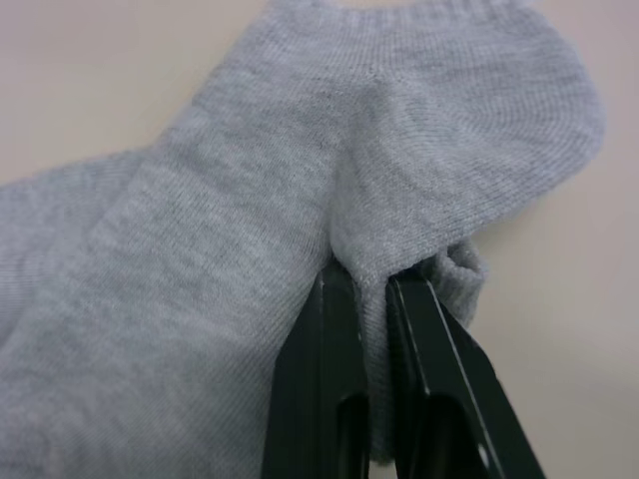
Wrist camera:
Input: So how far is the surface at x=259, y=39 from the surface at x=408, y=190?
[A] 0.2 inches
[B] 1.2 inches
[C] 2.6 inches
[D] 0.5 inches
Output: C
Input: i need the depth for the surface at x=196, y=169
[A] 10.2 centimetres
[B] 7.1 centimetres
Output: A
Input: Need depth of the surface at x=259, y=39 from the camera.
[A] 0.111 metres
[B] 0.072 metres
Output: A
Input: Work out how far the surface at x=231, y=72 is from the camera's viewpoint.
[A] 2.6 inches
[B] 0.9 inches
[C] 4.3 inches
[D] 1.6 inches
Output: C
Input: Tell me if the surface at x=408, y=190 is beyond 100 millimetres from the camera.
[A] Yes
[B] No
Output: B
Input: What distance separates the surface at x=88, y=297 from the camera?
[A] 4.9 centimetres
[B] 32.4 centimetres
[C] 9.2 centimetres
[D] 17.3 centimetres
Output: C
